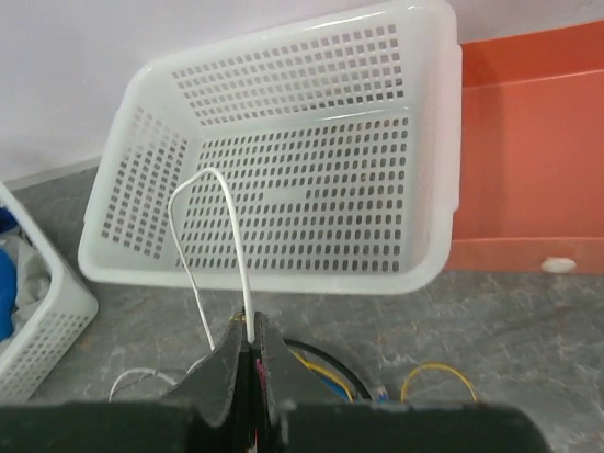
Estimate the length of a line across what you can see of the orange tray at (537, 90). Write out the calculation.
Real size ≈ 20.2 cm
Edges: (529, 35), (529, 270)
Size in pixels = 270 - 35 = 235 px
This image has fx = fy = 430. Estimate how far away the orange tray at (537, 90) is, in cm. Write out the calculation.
Distance from the camera = focal length · real size / size in pixels = 430 · 20.2 / 235 = 37.0 cm
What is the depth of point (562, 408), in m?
0.314
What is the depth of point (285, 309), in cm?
43.3
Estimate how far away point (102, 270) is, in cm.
41.3
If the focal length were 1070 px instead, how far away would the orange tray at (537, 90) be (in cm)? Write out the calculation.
Distance from the camera = focal length · real size / size in pixels = 1070 · 20.2 / 235 = 92.0 cm
